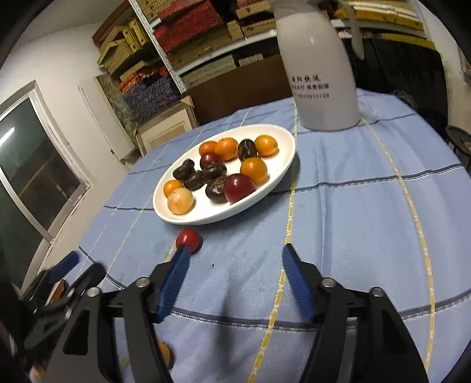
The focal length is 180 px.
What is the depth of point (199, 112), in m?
1.136
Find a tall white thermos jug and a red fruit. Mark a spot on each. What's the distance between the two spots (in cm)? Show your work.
Tall white thermos jug: pixel (316, 63), depth ≈ 21.5 cm
Red fruit: pixel (239, 185), depth ≈ 21.4 cm
Gap across the image ≈ 24.7 cm
Depth gap = 21.5 − 21.4 = 0.1 cm
Straight-line distance = √(gap across the image² + depth gap²) = √(24.7² + 0.1²) = 24.7 cm
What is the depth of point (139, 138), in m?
1.338
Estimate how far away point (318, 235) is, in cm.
17.1
